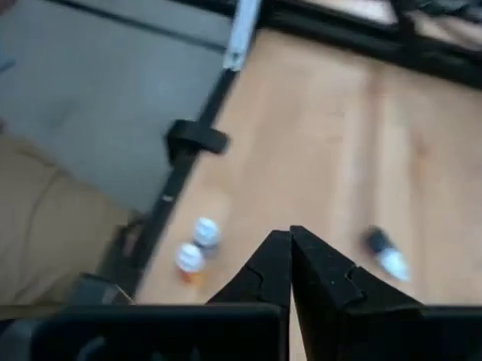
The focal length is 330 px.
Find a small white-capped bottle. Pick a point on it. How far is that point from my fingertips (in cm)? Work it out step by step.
Where the fingertips would meet: pixel (289, 236), depth ≈ 10.9 cm
Small white-capped bottle: pixel (206, 230), depth ≈ 24.5 cm
Ahead = object depth − fingertip depth = 24.5 − 10.9 = 13.6 cm
Right of the fingertips ≈ -4.9 cm
Down from the fingertips ≈ 1.9 cm
Total distance = √(ahead² + right² + down²) = √(13.6² + (-4.9)² + 1.9²) = 14.6 cm
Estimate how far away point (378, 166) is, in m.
0.356
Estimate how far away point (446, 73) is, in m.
0.455
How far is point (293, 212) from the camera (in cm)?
30.7
